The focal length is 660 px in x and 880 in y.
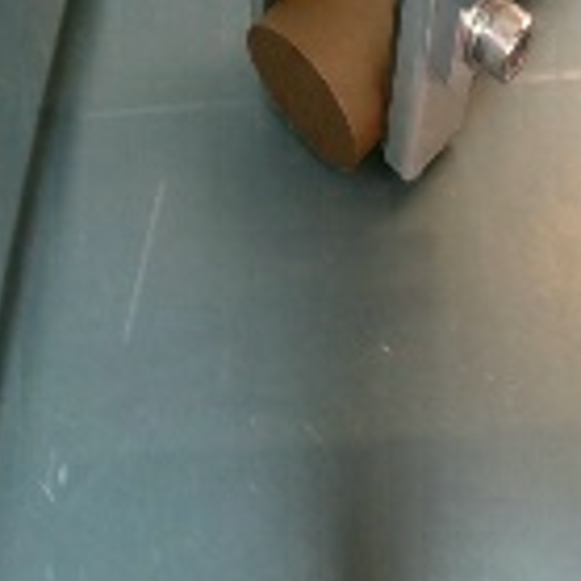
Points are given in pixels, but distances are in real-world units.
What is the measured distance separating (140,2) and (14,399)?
0.277 ft

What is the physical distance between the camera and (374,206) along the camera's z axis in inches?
5.61

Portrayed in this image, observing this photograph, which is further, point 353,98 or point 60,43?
point 60,43

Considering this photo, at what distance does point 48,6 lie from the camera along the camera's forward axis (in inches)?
6.22

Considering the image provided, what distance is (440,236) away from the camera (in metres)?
0.14

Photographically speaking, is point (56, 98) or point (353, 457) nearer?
point (353, 457)

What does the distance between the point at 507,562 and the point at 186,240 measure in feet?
0.26

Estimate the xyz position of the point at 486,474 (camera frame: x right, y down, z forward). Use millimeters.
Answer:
(36, 25, 120)

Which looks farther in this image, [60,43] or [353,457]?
[60,43]

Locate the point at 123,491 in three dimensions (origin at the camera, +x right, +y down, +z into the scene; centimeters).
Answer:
(-3.1, 2.7, 12.5)

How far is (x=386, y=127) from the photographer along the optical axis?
0.15 metres

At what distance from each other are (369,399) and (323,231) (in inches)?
1.18

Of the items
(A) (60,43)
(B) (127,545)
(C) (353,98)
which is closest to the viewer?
(B) (127,545)

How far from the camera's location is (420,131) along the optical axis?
0.439 ft

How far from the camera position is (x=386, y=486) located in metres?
0.12

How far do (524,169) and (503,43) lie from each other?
32 millimetres

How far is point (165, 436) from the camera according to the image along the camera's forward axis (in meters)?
0.13

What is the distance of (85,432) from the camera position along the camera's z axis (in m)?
0.13

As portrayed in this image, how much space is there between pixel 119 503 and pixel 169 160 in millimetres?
59

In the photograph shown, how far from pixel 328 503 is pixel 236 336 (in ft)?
0.10

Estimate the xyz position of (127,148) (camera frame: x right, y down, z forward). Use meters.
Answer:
(-0.038, -0.025, 0.154)

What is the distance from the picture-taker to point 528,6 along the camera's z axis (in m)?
0.16

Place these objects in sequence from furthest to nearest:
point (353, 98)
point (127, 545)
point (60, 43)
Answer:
point (60, 43) > point (353, 98) > point (127, 545)
